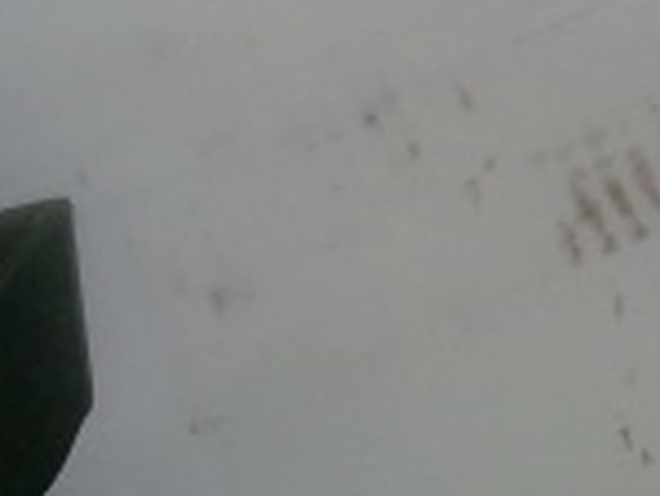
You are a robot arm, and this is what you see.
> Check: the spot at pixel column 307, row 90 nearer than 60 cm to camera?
yes
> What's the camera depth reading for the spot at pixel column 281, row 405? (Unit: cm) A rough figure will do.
roughly 32 cm
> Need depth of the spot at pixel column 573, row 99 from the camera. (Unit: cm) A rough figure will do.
roughly 31 cm
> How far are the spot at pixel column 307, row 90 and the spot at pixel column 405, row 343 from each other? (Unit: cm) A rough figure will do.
roughly 9 cm
